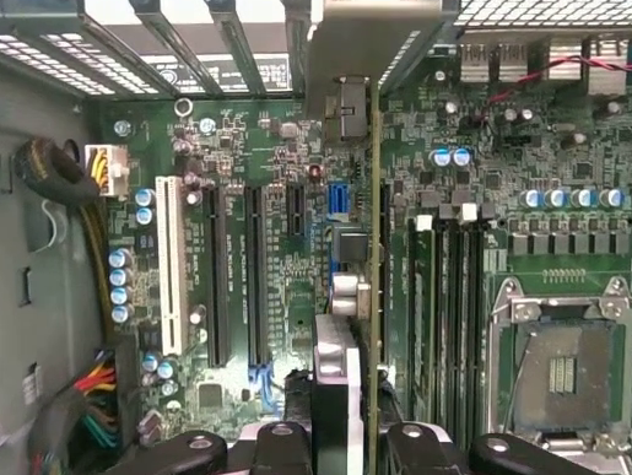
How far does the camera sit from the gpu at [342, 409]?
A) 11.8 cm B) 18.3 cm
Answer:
A
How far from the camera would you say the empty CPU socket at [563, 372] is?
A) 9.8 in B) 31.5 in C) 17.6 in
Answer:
A
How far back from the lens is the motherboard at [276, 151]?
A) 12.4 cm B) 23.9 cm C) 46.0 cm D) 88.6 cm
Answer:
B
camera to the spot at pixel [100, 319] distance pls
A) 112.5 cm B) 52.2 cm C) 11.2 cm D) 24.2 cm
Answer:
D
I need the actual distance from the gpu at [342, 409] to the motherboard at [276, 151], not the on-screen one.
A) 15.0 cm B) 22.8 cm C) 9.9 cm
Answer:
A
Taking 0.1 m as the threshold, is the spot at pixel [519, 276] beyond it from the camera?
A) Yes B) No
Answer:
A
